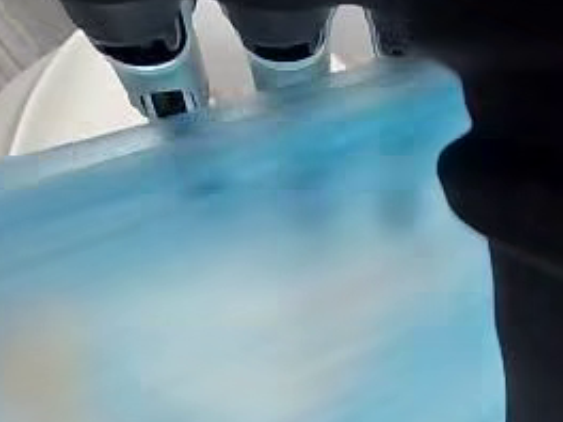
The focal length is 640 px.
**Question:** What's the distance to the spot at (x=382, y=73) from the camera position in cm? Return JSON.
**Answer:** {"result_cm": 12}

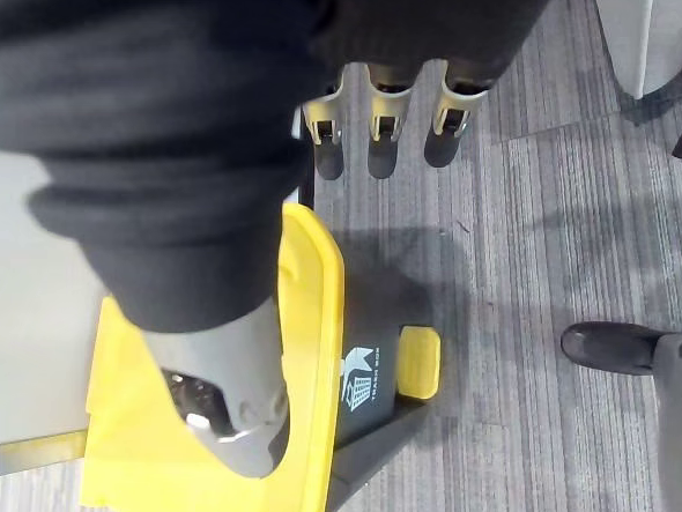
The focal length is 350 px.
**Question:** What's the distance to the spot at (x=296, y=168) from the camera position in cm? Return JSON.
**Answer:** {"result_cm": 6}

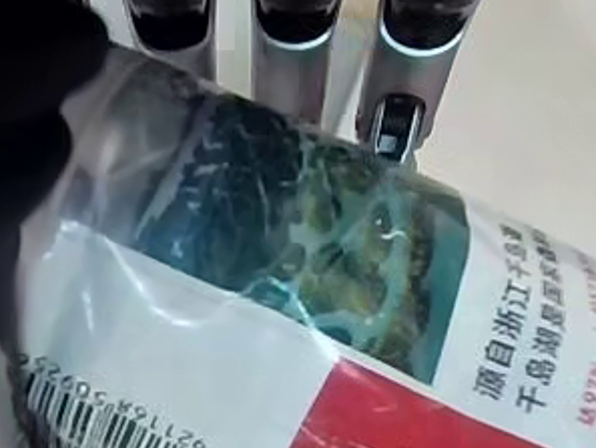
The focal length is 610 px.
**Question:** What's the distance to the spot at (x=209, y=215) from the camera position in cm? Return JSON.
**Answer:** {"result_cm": 9}

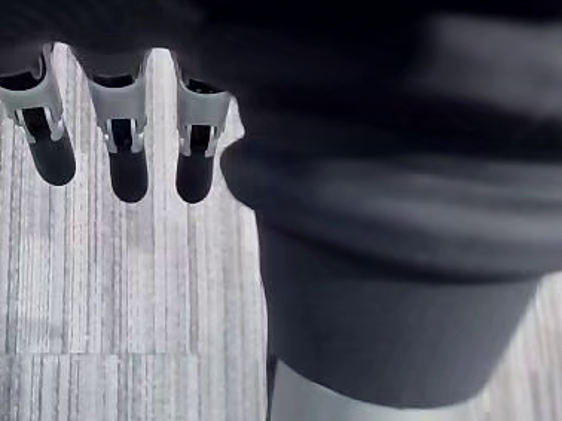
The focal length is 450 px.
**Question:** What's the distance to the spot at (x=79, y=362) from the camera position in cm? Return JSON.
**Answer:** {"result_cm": 41}

